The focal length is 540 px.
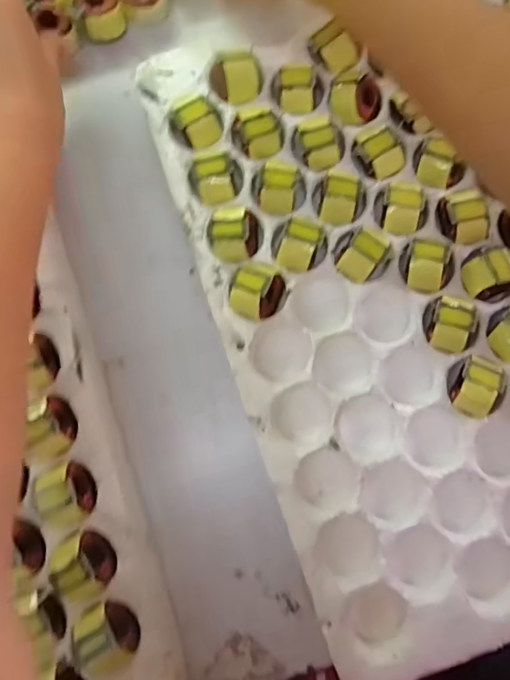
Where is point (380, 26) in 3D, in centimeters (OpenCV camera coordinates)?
(5.7, -14.1, 22.4)

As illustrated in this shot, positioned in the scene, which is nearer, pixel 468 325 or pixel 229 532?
pixel 468 325

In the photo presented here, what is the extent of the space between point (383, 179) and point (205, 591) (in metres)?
0.27

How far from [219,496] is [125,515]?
0.193 feet

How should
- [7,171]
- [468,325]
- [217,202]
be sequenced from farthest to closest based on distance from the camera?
[217,202] → [468,325] → [7,171]

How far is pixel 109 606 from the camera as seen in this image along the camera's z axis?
0.31 metres

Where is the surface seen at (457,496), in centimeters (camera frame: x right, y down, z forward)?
(12.0, 9.0, 30.9)

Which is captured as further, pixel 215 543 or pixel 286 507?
pixel 215 543

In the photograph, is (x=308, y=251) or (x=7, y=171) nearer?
(x=7, y=171)

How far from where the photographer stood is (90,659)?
0.972 feet

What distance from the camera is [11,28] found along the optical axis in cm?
26.0

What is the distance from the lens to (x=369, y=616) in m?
0.31

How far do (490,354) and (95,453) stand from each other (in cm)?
23.0

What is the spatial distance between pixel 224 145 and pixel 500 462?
0.829 ft

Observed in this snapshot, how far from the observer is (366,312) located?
1.062 feet

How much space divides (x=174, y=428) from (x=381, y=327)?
147mm

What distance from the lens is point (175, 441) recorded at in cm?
35.6

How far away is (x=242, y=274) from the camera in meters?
0.30

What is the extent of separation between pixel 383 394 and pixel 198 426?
124mm

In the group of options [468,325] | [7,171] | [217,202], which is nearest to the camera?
[7,171]

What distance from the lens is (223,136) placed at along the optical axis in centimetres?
32.5

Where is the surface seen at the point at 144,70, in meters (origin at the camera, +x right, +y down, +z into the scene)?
(-0.067, -0.170, 0.334)

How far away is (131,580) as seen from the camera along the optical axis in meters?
0.31
